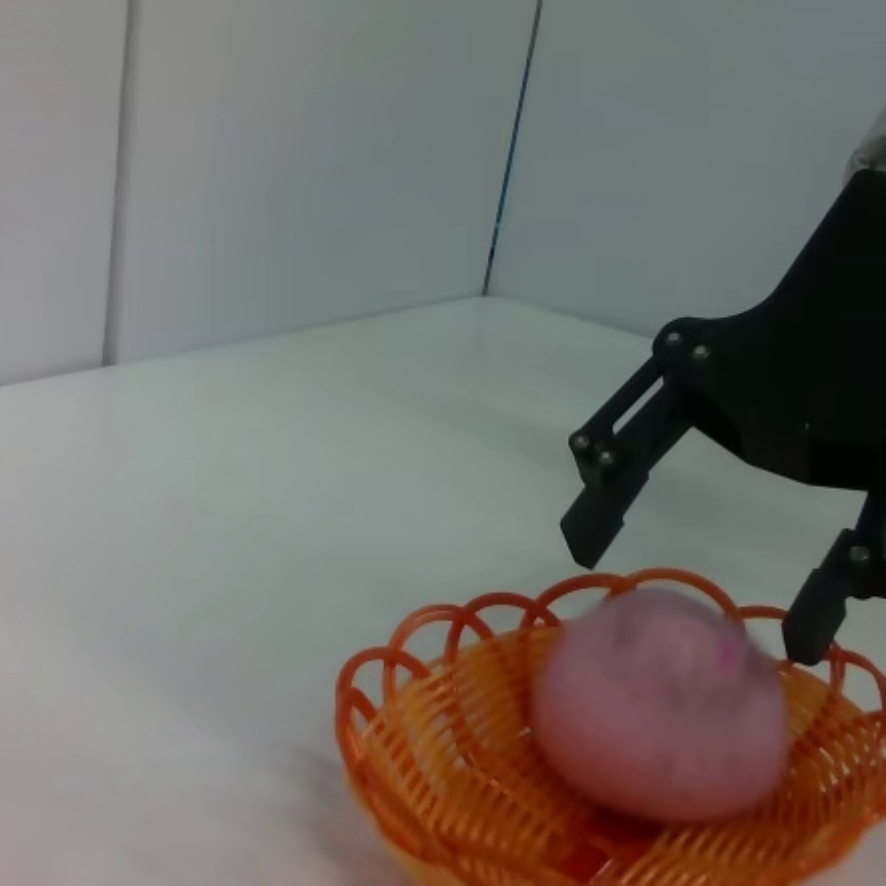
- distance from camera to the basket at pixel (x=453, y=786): 286mm.
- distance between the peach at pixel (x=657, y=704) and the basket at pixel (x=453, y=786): 51mm.
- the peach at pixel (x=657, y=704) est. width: 60mm.
